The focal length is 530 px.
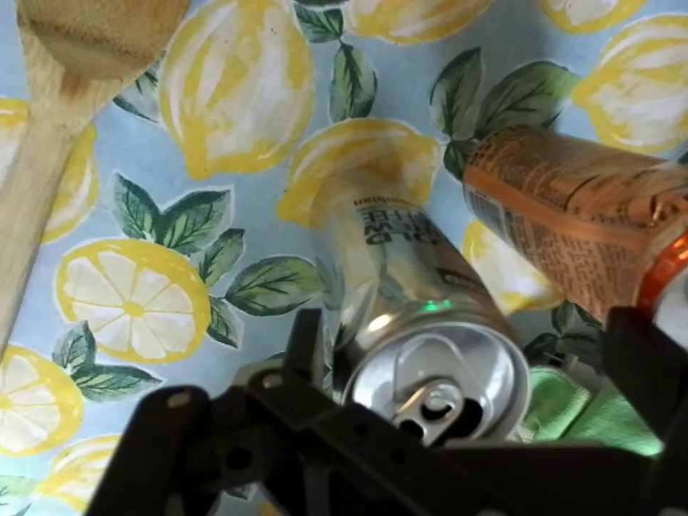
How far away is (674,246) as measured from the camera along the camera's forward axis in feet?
0.442

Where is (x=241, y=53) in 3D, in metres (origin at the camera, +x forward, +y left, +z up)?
(0.241, 0.046, 0.093)

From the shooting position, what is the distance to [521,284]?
1.016 feet

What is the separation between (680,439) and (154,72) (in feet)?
0.783

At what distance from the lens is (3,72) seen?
0.236 metres

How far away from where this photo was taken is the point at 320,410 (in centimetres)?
9.9

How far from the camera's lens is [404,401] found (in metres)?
0.144

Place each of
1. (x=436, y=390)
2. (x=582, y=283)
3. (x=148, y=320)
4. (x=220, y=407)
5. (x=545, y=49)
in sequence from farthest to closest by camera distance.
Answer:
(x=148, y=320) → (x=545, y=49) → (x=582, y=283) → (x=436, y=390) → (x=220, y=407)

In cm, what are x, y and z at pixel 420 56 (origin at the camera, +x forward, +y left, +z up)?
(25.0, -3.6, 9.6)

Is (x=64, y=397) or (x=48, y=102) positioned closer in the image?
(x=48, y=102)

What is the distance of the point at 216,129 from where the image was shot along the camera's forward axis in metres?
0.254

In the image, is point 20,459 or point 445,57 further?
point 20,459

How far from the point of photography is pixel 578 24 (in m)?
0.252

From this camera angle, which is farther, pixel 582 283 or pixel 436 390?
pixel 582 283

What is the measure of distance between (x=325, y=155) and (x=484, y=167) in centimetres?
7.9

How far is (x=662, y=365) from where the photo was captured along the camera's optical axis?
0.124m

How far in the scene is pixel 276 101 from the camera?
9.91 inches

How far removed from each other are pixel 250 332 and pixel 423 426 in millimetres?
175

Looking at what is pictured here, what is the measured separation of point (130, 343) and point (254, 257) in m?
0.087

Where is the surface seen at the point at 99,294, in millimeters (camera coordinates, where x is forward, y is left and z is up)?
(284, 129, -19)

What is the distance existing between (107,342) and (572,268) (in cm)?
24.4

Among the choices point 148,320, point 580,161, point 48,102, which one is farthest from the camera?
point 148,320

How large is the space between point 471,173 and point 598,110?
79 millimetres
